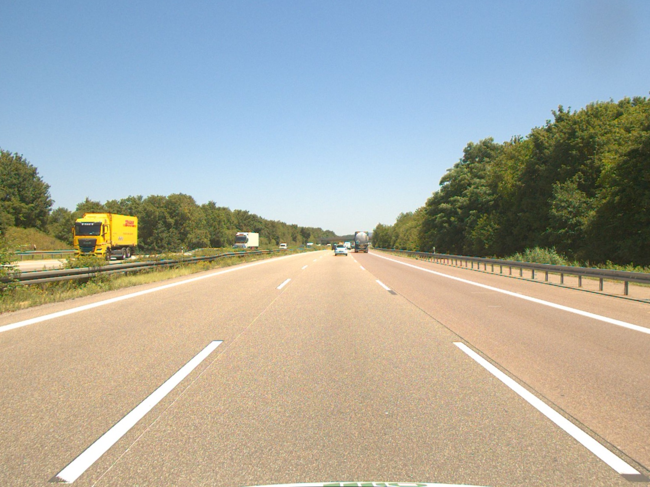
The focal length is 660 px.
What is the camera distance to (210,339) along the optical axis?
1054 cm

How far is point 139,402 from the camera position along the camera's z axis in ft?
20.9

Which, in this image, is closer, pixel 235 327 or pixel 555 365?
pixel 555 365

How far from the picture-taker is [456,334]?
11.4 metres

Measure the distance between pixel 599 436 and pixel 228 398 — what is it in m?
3.44

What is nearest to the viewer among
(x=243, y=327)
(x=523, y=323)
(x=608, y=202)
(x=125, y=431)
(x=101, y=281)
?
(x=125, y=431)

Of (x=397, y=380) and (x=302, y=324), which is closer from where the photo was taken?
(x=397, y=380)

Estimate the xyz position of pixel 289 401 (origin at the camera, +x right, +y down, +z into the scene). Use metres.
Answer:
(-0.34, 1.48, 6.44)

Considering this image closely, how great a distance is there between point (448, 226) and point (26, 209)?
50.5m

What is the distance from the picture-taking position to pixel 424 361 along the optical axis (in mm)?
8676

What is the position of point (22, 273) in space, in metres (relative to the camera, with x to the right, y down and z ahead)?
(-7.52, 0.71, 16.48)

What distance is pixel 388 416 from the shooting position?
5862 millimetres

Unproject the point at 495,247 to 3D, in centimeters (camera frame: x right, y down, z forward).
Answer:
(1617, 40, 6192)

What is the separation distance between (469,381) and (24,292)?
13.7 metres

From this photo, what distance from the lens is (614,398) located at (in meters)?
6.67

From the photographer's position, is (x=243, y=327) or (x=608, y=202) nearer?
(x=243, y=327)

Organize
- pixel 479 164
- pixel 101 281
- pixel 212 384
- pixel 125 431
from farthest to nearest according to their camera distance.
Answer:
pixel 479 164
pixel 101 281
pixel 212 384
pixel 125 431

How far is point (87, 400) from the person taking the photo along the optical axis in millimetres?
6391

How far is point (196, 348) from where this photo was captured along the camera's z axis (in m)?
9.60

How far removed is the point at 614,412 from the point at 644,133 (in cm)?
3579

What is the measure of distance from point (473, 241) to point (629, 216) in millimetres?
29664

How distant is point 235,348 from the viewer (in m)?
9.74

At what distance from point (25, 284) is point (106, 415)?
11928 mm
